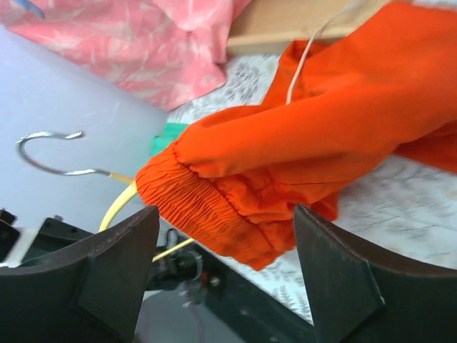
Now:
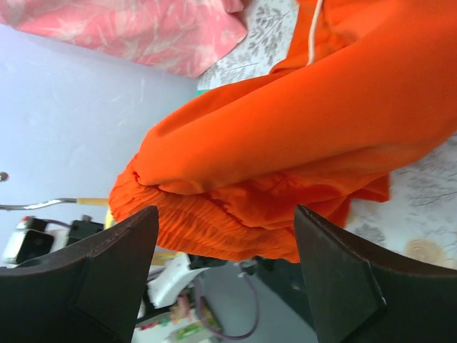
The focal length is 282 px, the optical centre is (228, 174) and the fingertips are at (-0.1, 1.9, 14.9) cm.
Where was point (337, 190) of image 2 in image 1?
[306, 197]
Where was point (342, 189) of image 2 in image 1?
[309, 197]
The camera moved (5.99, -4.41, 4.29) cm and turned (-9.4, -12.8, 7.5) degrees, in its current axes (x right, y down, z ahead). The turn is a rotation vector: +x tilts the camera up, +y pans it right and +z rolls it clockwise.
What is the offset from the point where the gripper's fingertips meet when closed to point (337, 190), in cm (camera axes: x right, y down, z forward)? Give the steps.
In image 1: (306, 197)
Lens distortion: small
Without the rotation = (306, 197) rotated by (9.4, 12.8, -7.5) degrees = (379, 135)
Disparity in y = 135 - 190 = -55 px
Pixels from centre = 135 - 174 = -39 px
Depth = (focal length × move down - pixels from centre × move ahead) / disparity = (282 × (-4.41) - (-39) × 4.29) / (-55) = (-1243.62 - (-167.31)) / (-55) = -1076.31 / (-55) = 19.6 cm
Right of the camera = (x - centre x) × depth / focal length = (337 - 228) × 19.6 / 282 = 7.6 cm
Down from the camera = (y - centre y) × depth / focal length = (190 - 174) × 19.6 / 282 = 1.1 cm
Offset = (right, down, depth) - fingertips = (7.6, 1.1, 19.6) - (-0.1, 1.9, 14.9) = (7.7, -0.8, 4.7) cm
Is that point where the fingertips would close? no
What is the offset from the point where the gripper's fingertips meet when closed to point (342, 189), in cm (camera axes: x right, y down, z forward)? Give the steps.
In image 1: (309, 197)
Lens distortion: small
Without the rotation = (309, 197) rotated by (9.4, 12.8, -7.5) degrees = (383, 134)
Disparity in y = 134 - 189 = -55 px
Pixels from centre = 134 - 174 = -40 px
Depth = (focal length × move down - pixels from centre × move ahead) / disparity = (282 × (-4.41) - (-40) × 4.29) / (-55) = (-1243.62 - (-171.6)) / (-55) = -1072.02 / (-55) = 19.5 cm
Right of the camera = (x - centre x) × depth / focal length = (342 - 228) × 19.5 / 282 = 7.9 cm
Down from the camera = (y - centre y) × depth / focal length = (189 - 174) × 19.5 / 282 = 1.0 cm
Offset = (right, down, depth) - fingertips = (7.9, 1.0, 19.5) - (-0.1, 1.9, 14.9) = (8.0, -0.9, 4.6) cm
Is that point where the fingertips would close? no
